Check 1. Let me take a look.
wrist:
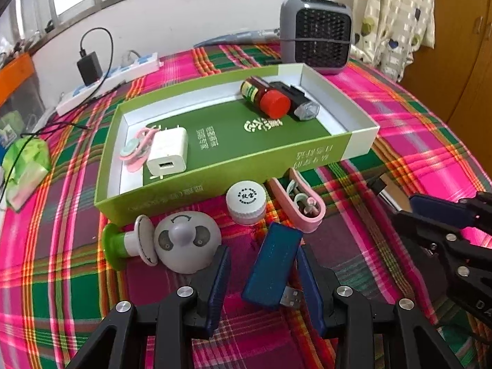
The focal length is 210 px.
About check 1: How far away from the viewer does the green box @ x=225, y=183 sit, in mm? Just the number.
148
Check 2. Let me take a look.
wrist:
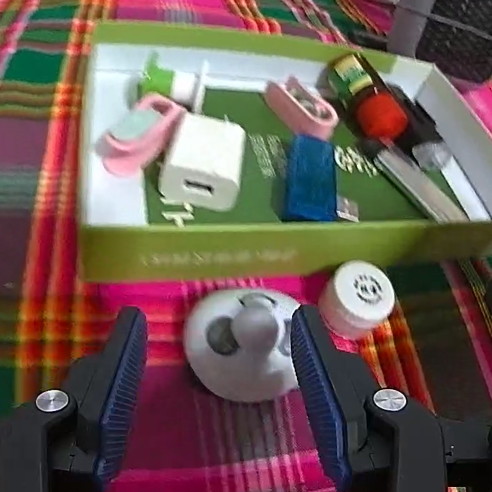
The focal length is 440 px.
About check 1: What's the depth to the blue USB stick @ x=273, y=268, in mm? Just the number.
117
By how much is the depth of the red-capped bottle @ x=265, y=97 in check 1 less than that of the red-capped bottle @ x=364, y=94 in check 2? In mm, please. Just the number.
47
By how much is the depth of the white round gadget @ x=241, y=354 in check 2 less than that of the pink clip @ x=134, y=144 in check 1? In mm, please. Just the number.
28
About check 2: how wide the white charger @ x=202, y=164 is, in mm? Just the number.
33
